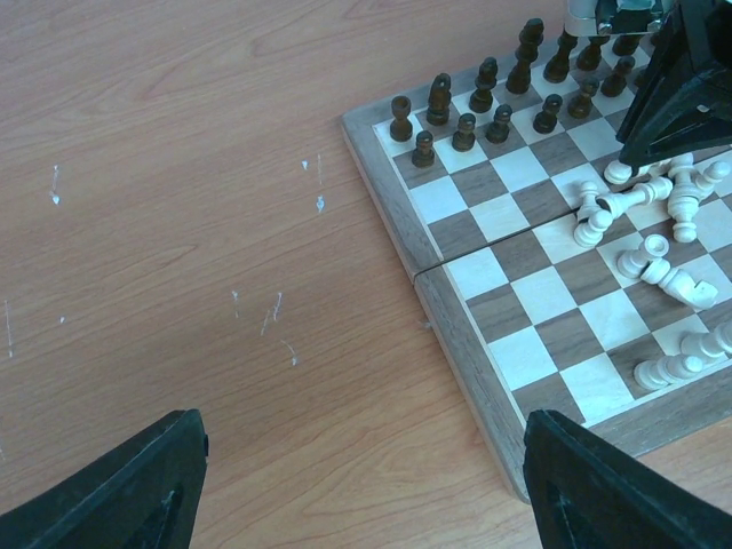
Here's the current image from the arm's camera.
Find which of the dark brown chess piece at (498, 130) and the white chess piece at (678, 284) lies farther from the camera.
the dark brown chess piece
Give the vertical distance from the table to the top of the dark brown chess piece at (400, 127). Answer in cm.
around 5.4cm
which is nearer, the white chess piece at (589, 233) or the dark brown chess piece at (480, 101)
the white chess piece
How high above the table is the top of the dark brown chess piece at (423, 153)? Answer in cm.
around 5.1cm
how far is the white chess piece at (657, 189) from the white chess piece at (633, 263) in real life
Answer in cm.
around 5.5cm
